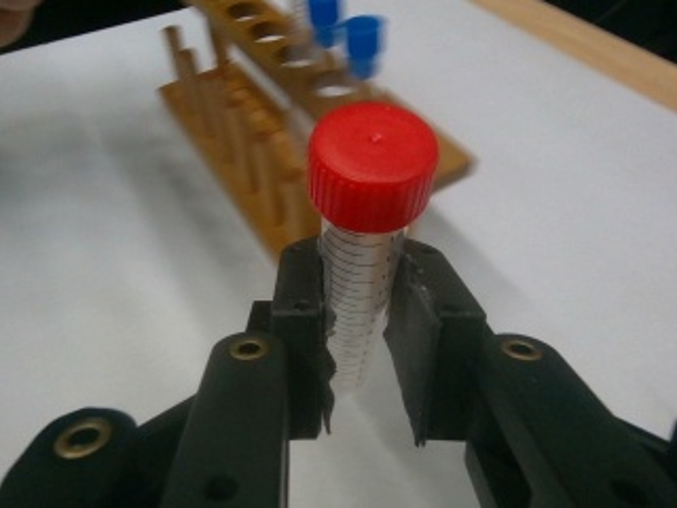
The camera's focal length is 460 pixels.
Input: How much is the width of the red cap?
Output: Around 0.7 in, I'd say.
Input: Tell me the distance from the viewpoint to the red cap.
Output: About 2.7 in.
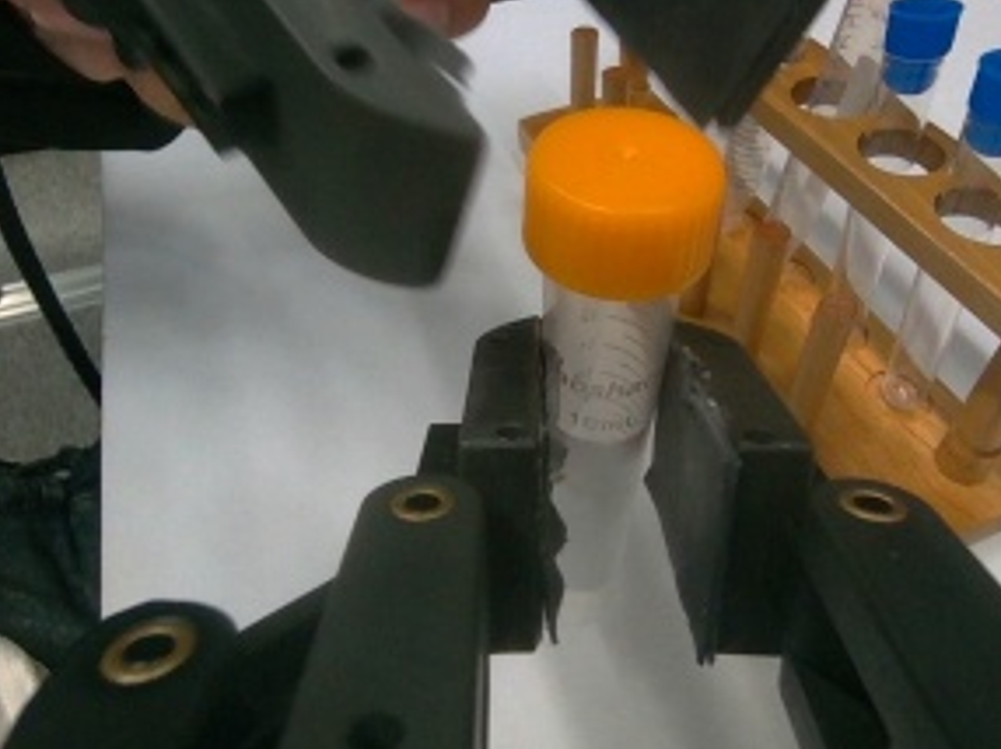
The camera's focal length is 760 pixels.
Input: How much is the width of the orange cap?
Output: Around 0.6 in, I'd say.
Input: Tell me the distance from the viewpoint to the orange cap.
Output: About 2.4 in.
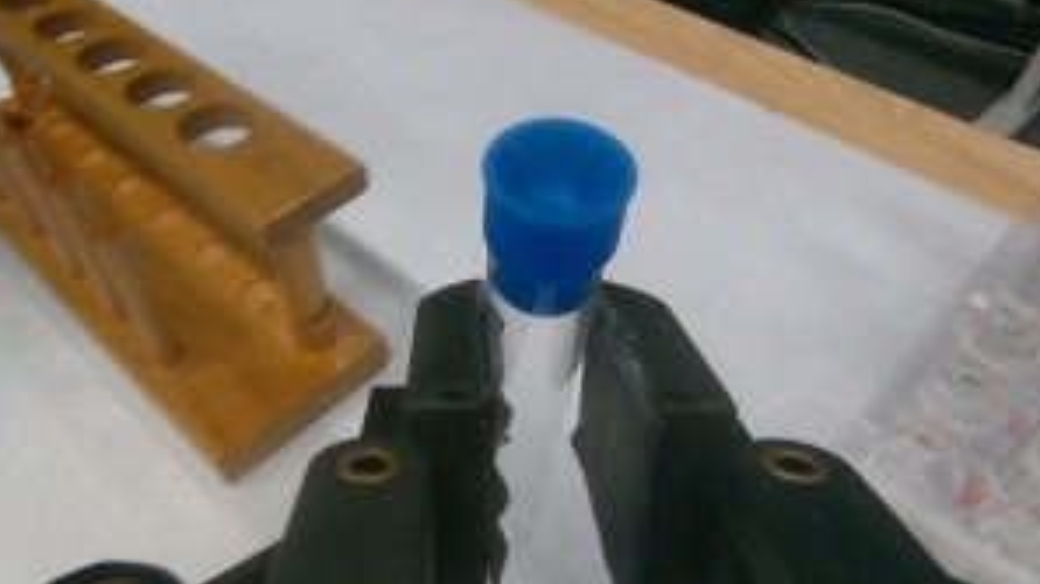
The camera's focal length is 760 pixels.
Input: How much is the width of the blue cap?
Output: Around 0.5 in, I'd say.
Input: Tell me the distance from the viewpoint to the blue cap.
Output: About 2.8 in.
